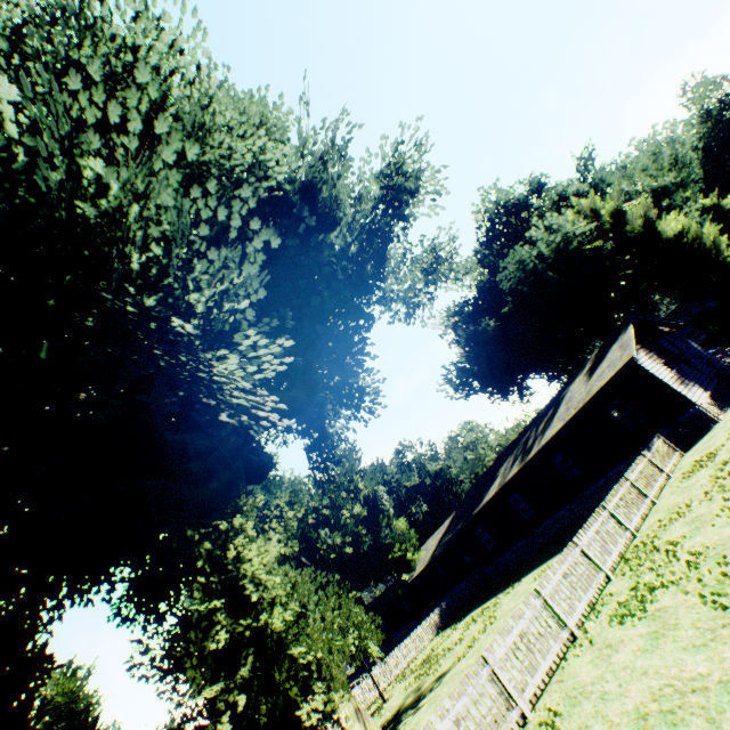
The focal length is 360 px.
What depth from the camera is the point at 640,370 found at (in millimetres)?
19016

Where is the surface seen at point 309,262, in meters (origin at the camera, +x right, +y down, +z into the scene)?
(-3.01, -5.56, 19.88)

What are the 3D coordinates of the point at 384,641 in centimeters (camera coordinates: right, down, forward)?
(246, 3405, 4494)

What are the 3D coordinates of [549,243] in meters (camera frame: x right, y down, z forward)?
(16.48, -10.87, 32.66)

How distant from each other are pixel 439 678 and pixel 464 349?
27393 millimetres

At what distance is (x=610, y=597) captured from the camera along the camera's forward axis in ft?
31.1

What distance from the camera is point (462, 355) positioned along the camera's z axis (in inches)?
1487

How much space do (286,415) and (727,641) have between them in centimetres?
1773

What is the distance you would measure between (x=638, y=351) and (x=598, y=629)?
16821 millimetres

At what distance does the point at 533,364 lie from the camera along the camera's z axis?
3519 cm

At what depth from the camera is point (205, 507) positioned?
14.5 m

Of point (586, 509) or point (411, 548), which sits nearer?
point (586, 509)

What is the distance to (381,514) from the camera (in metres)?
47.0

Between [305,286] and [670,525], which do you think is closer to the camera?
[670,525]

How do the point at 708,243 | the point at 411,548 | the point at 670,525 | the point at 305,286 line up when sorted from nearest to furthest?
the point at 670,525
the point at 305,286
the point at 708,243
the point at 411,548

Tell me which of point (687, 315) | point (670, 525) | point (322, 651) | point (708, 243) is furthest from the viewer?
point (687, 315)

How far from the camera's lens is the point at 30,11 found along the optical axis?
1098 centimetres

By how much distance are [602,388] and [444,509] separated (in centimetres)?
4822

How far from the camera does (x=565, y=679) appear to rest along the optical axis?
7.68 meters

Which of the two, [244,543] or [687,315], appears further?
[687,315]

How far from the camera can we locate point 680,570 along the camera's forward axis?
782 cm

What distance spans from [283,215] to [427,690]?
25759mm

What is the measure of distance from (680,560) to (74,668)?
132 ft
